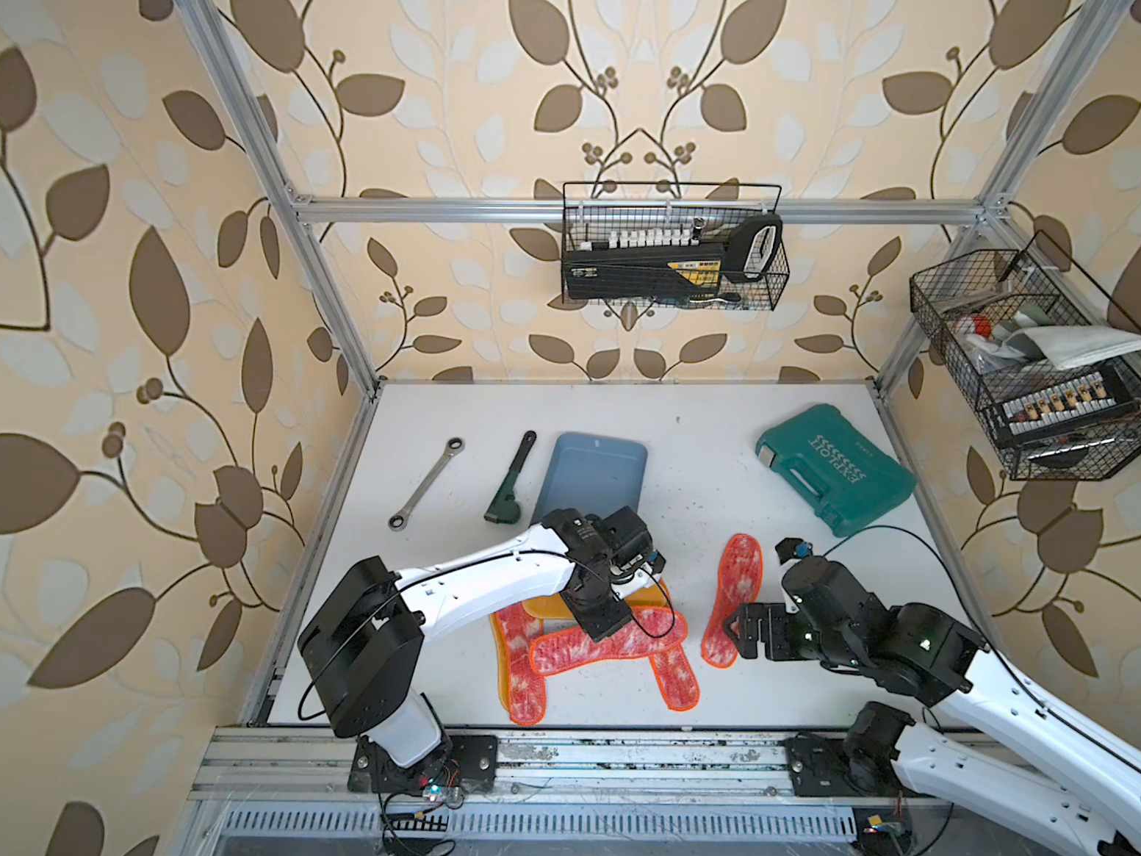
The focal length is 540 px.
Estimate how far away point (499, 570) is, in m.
0.518
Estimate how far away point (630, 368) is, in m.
1.243
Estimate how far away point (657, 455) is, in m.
1.104
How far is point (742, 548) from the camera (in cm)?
96.7
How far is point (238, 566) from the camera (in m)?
0.841
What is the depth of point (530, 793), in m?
0.735
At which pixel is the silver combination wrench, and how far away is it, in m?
(398, 522), 1.002 m
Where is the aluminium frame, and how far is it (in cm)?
(359, 369), 120.6 cm
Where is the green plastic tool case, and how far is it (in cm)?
(854, 485), 99.9 cm
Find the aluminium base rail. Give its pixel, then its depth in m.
(553, 784), 0.743 m
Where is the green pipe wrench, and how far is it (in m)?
(505, 508), 1.011 m
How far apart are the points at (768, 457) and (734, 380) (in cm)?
27.1
